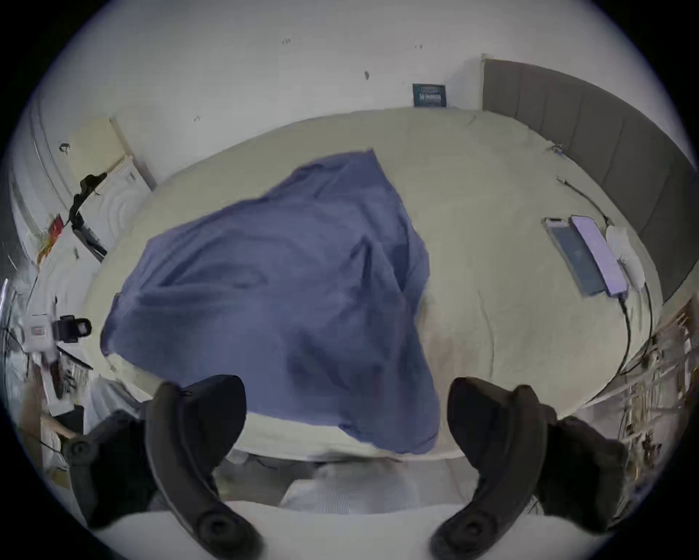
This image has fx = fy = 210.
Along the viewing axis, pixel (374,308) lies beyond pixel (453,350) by 1.4 inches.
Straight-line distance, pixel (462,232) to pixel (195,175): 40.4 inches.
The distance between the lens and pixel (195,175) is 26.8 inches.
